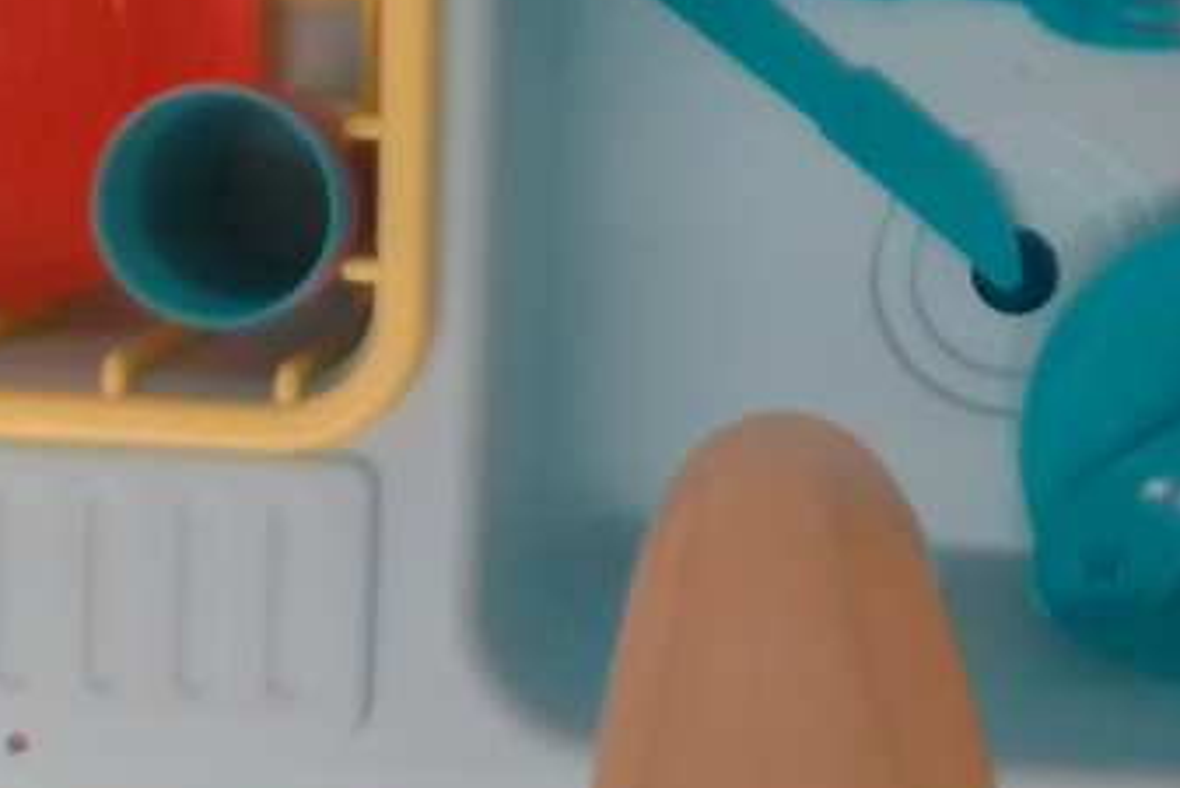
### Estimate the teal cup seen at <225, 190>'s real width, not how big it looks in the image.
4.4 cm

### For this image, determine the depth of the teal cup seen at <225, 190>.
41.3 cm

